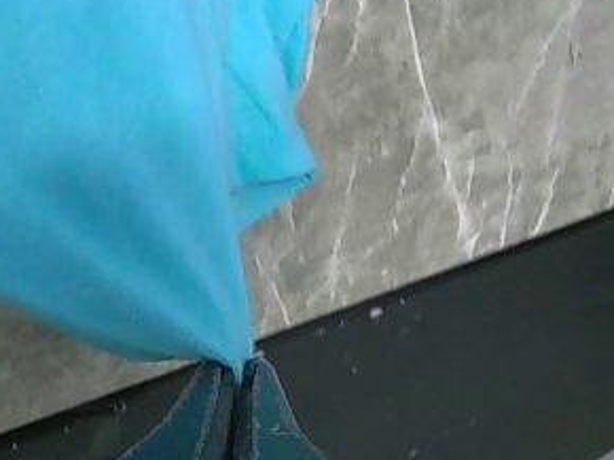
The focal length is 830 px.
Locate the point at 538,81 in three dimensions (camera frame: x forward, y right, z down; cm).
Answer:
(35.2, 9.6, -6.1)

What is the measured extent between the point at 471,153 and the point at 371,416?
4.34 inches

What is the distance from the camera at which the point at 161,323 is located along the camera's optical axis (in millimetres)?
207

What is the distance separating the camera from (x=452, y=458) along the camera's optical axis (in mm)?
338

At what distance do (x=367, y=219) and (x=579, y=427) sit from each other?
166 mm

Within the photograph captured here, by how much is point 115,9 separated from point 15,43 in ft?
0.09

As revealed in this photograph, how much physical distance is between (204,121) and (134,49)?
27 millimetres

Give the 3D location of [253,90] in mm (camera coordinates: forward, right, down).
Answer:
(254, -17, -42)

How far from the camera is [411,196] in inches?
12.45

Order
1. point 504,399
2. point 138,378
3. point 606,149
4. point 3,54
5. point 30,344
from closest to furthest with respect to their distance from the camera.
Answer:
point 3,54, point 30,344, point 138,378, point 504,399, point 606,149

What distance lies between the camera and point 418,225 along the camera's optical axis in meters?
0.32

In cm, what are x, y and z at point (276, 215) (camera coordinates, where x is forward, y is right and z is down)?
(28.0, -1.1, -0.5)

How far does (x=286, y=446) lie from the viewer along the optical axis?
100 mm

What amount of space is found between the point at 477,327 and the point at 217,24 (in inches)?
6.63

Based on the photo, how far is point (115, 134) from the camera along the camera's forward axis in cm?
21.7

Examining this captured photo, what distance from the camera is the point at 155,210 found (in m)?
0.21

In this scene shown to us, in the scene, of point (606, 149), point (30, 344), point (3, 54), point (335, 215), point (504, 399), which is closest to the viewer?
point (3, 54)

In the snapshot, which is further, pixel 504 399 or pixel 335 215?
pixel 504 399

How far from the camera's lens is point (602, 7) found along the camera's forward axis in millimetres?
370

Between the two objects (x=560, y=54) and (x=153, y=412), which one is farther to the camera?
(x=560, y=54)

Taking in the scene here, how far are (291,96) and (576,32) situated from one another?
0.16 meters

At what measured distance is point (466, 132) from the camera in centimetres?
33.0

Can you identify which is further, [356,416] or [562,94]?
[562,94]
